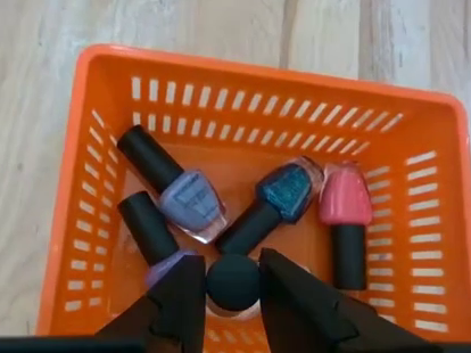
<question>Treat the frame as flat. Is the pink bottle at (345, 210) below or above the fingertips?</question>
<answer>The pink bottle at (345, 210) appears above the fingertips in the frame.</answer>
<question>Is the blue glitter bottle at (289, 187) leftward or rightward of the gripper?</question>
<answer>Hmm, right.</answer>
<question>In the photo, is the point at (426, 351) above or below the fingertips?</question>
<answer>The point at (426, 351) appears below the fingertips in the photo.</answer>
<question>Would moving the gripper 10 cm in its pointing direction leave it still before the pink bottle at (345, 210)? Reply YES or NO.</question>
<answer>NO</answer>
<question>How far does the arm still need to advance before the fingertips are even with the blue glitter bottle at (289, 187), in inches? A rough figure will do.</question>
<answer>Approximately 2 in.</answer>
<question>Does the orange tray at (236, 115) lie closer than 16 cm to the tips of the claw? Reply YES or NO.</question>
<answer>YES</answer>
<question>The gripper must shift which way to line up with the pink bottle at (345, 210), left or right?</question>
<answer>Should be right.</answer>
